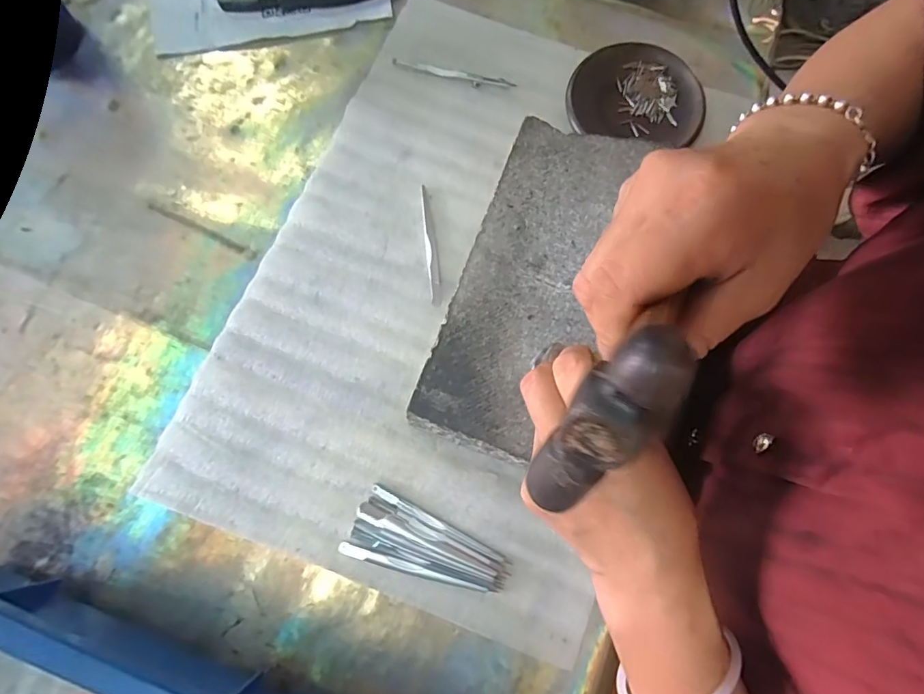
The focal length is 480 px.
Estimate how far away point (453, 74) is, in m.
0.417
